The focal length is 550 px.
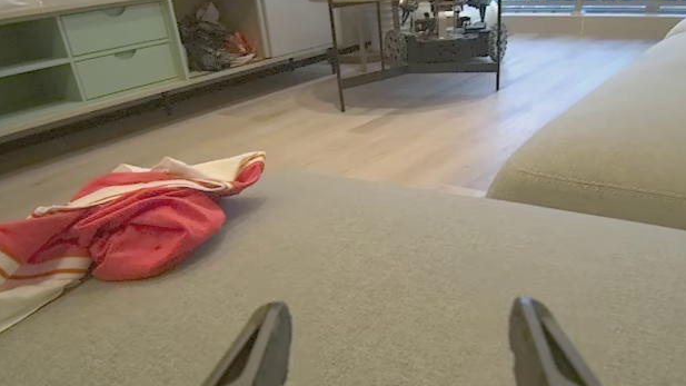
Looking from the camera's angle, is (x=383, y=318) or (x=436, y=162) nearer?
(x=383, y=318)

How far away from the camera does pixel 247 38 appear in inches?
111.22

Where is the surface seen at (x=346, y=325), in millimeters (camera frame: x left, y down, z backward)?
(-2, 80, -326)

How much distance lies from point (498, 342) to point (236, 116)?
2332 millimetres

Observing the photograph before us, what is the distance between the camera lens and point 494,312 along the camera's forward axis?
317mm

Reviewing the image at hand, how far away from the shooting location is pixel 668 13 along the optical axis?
138.03 inches

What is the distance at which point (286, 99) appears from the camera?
8.925 feet

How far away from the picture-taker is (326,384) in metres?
0.28

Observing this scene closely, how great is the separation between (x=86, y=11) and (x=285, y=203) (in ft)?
6.31

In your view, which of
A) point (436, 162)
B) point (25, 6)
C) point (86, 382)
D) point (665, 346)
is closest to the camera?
point (665, 346)

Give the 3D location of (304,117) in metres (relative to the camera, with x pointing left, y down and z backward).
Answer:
(0.157, -0.308, -2.377)

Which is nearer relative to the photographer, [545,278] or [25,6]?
[545,278]

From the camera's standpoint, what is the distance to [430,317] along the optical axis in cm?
32.0

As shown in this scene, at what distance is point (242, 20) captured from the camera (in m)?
2.81

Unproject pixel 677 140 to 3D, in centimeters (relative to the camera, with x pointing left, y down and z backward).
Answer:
(-39.6, -6.4, -62.9)

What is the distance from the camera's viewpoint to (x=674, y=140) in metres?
0.63

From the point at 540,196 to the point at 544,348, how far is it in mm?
598

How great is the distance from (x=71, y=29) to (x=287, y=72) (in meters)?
1.37

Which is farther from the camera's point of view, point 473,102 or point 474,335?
point 473,102

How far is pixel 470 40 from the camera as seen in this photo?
2.97m

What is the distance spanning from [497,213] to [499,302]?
15.6cm

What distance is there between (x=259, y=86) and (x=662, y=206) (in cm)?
269.0

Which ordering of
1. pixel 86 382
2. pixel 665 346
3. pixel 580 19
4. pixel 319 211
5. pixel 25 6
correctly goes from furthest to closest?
pixel 580 19, pixel 25 6, pixel 319 211, pixel 86 382, pixel 665 346
